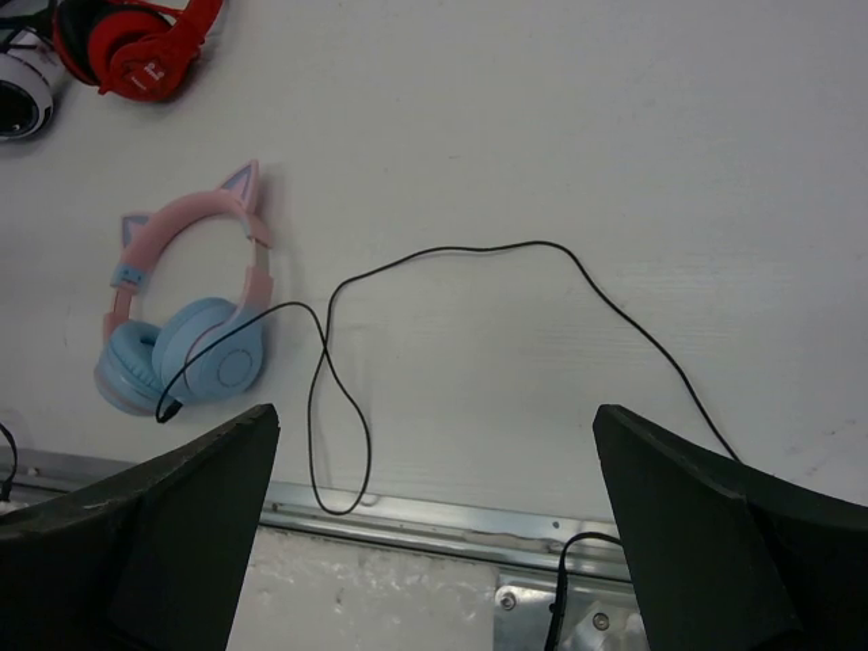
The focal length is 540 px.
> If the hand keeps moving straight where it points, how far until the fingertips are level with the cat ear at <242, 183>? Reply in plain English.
To be level with the cat ear at <242, 183>, the gripper must still advance 13.1 inches.
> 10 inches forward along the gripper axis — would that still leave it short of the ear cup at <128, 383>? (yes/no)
no
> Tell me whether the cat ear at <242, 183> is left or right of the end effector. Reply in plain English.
To center on the cat ear at <242, 183>, the arm must translate left.
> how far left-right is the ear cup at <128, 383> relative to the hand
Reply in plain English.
Centering the tool tip on the ear cup at <128, 383> calls for a sideways translation of 9.6 inches to the left.
